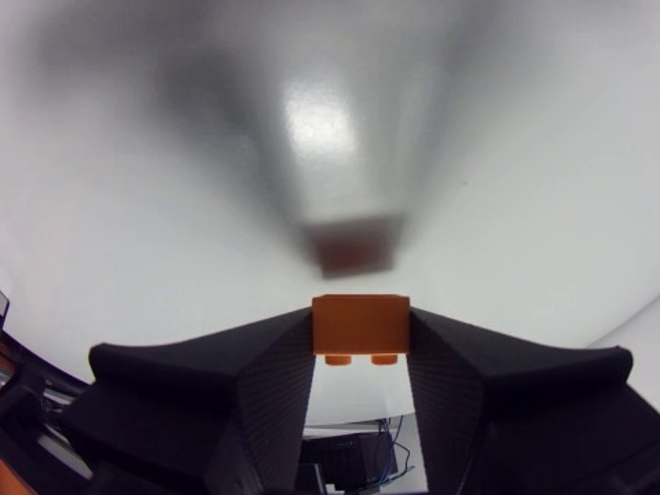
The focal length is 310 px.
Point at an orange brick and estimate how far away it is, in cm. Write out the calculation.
Position in the image: (360, 327)
Edge pixels: (361, 294), (361, 354)
Span in the image = 354 - 294 = 60 px
Physical span ≈ 1.9 cm
Depth = focal length * physical span / span in the image = 310 * 1.9 / 60 = 9.8 cm
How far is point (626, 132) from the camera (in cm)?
8.6
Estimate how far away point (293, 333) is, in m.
0.07
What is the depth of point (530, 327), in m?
0.26
